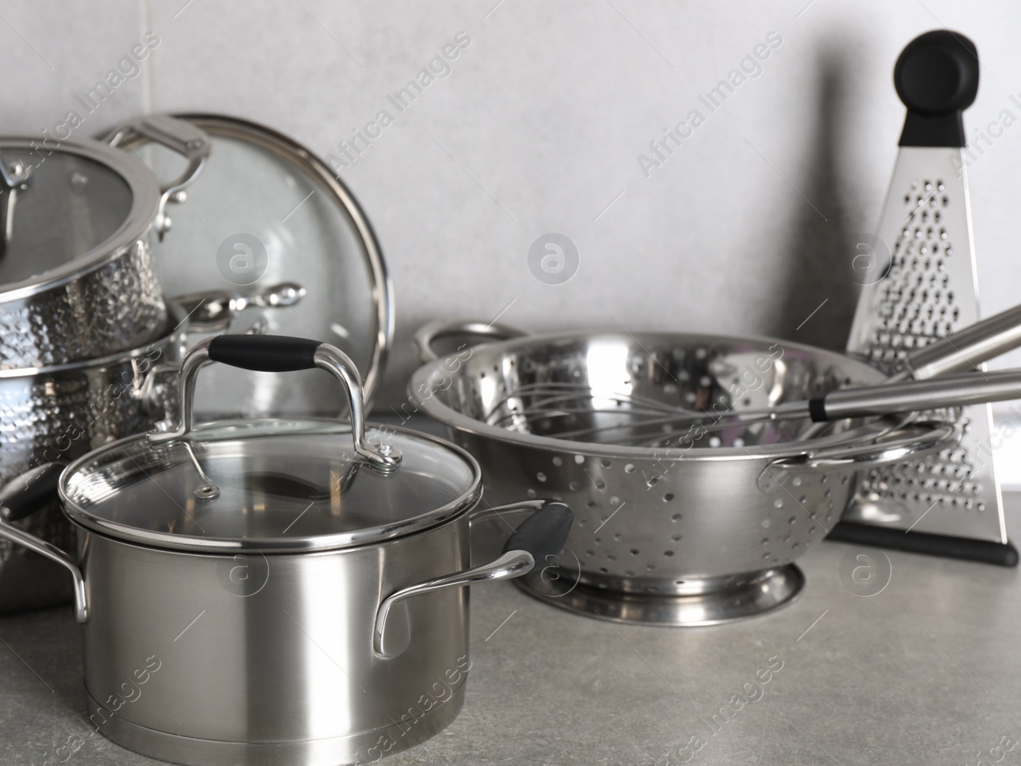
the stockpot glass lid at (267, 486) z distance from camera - 768 mm
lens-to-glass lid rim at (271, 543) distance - 710 mm
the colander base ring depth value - 906 mm
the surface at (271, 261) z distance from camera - 1089 mm
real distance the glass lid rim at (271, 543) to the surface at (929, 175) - 523 mm
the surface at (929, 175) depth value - 1015 mm
